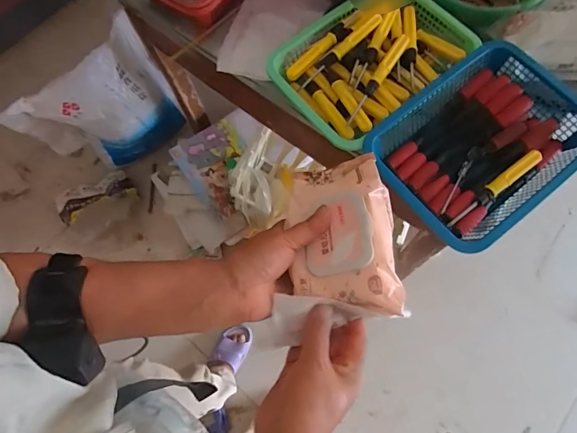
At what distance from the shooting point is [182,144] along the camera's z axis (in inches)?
48.85

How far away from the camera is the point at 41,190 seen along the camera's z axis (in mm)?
1593

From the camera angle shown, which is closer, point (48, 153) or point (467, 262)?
point (467, 262)

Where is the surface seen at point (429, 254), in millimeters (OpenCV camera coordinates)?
(302, 81, 827)

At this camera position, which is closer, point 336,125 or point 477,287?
point 336,125

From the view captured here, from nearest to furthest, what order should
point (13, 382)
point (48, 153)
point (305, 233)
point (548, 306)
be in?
point (13, 382), point (305, 233), point (548, 306), point (48, 153)

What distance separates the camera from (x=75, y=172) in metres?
1.518

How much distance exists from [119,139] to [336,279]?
1.171m

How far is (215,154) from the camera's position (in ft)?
4.017

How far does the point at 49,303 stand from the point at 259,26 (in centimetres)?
60.2

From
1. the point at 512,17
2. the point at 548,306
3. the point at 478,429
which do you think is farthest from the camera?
the point at 548,306

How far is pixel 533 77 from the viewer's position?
22.77 inches

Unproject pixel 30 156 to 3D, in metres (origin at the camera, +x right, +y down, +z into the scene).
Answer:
(-1.038, -0.242, 1.610)

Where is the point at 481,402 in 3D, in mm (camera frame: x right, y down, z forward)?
(578, 557, 1161)

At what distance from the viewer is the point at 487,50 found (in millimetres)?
569

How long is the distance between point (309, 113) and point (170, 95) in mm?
895

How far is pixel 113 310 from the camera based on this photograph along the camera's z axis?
306 mm

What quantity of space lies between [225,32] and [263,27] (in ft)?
0.232

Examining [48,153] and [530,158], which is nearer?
[530,158]

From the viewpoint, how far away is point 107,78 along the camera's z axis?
1.073m

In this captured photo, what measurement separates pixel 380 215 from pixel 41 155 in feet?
5.459

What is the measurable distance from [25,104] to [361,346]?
3.706 feet

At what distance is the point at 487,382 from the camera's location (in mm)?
1195
